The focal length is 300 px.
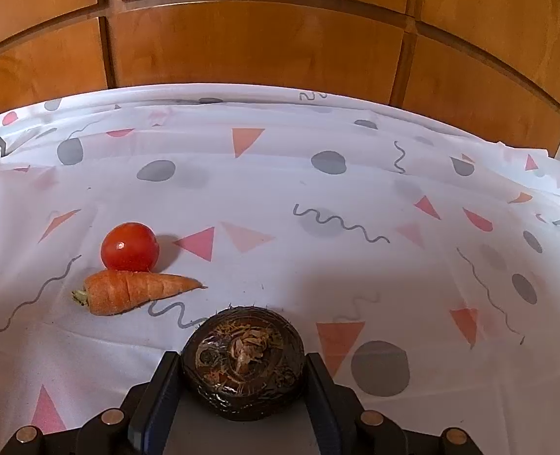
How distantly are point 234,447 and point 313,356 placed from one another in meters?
0.045

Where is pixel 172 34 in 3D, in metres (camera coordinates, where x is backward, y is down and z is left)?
(-0.304, -0.250, 0.121)

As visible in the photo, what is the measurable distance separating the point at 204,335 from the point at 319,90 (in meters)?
0.348

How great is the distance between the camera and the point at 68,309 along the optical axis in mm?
118

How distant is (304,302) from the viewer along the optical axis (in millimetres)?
144

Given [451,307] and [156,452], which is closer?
[156,452]

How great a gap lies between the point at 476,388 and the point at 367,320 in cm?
7.1

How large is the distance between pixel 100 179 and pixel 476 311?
28.3 centimetres

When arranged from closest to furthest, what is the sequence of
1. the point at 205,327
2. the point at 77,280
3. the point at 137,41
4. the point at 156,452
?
1. the point at 156,452
2. the point at 205,327
3. the point at 77,280
4. the point at 137,41

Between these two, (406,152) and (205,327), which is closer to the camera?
(205,327)

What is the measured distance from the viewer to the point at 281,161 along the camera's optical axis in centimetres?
24.1

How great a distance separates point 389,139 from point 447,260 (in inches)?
4.59

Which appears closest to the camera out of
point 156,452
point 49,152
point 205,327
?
point 156,452

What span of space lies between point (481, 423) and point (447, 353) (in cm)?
4.3

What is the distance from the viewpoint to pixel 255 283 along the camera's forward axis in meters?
0.150

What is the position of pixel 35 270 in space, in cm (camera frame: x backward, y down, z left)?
(-13.2, 1.9, 14.1)

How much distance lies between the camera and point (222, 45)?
0.321 m

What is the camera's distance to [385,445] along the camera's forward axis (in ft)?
0.189

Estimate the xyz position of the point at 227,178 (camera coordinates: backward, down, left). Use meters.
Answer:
(-0.220, -0.037, 0.038)

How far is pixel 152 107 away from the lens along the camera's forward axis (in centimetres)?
31.8

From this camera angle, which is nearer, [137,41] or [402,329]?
[402,329]

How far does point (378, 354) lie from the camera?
12.4 centimetres

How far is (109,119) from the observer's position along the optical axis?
0.962 feet
